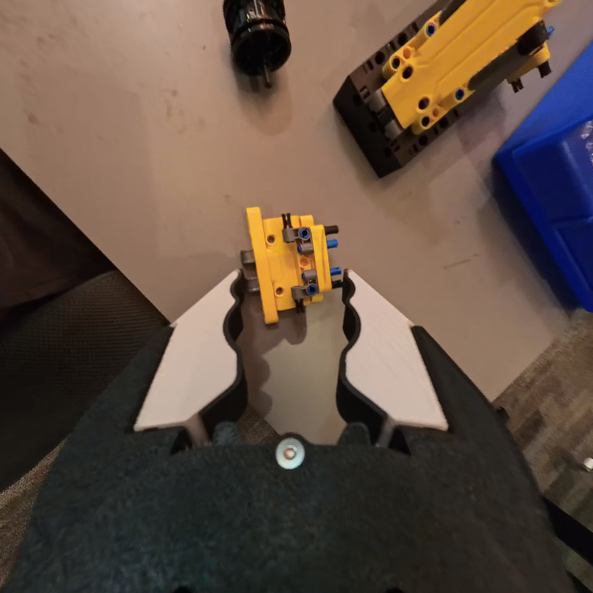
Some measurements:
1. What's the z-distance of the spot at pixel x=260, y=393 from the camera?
16.9 centimetres
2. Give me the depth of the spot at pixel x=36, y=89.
11.8 centimetres
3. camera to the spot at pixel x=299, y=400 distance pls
17.7 centimetres
